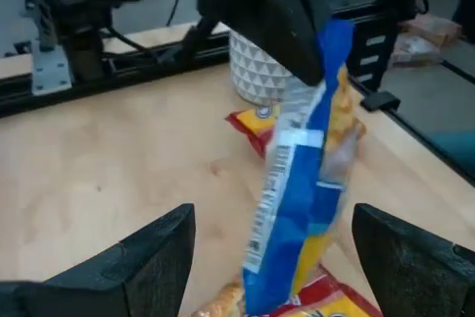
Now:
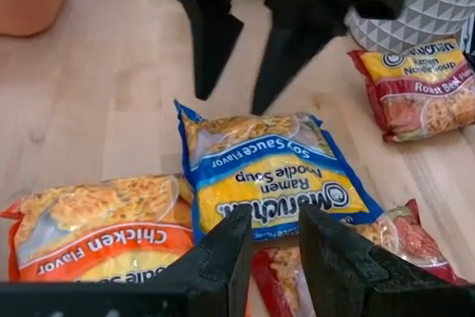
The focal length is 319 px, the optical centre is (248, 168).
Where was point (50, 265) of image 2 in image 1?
out of view
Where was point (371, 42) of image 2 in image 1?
[253, 95]
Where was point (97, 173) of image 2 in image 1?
hidden
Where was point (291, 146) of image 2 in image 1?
moved
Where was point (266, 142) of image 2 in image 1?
moved
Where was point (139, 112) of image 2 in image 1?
[48, 238]
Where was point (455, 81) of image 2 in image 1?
hidden
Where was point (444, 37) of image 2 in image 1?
hidden
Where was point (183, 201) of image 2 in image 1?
out of view
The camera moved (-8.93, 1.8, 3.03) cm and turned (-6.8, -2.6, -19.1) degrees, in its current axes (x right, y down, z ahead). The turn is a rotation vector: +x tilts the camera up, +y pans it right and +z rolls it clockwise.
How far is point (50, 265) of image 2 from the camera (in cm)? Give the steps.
Match in image 1: out of view, so can't triangulate
Depth by eye ≈ 17.2 cm
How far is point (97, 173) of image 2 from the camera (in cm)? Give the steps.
Match in image 1: hidden, so can't triangulate
Depth by eye ≈ 25.0 cm
